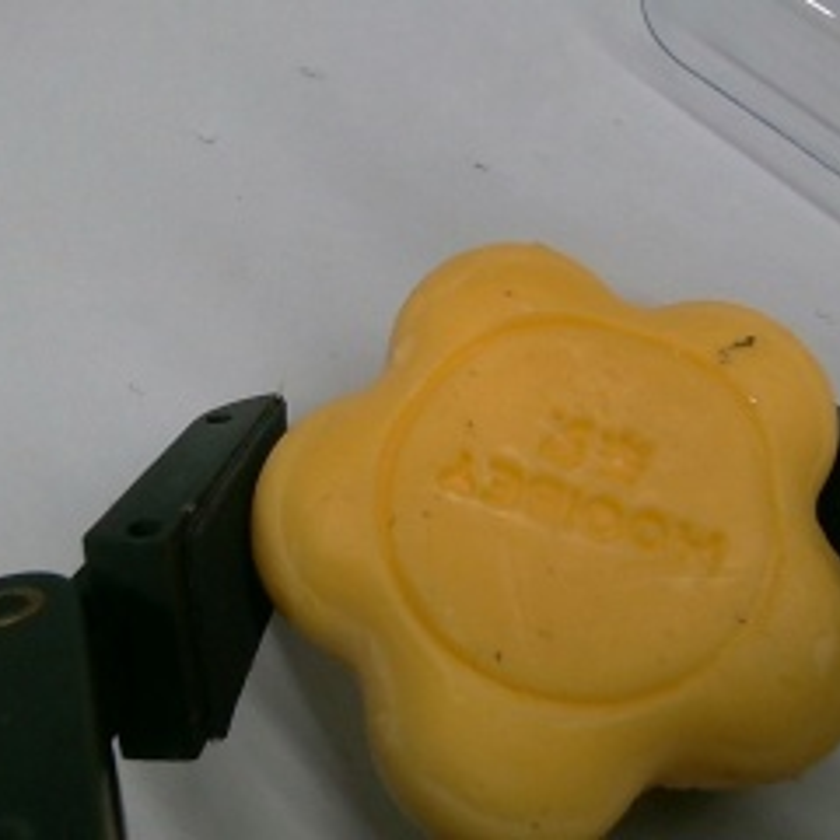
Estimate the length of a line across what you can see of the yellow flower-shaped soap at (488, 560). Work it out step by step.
True size ≈ 4.9 cm
Opposite edges: (299, 624), (830, 447)
Size in pixels = √((830 - 299)² + (624 - 447)²) = 560 px
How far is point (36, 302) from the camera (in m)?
0.119
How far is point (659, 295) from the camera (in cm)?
11.9
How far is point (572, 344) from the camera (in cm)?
6.7
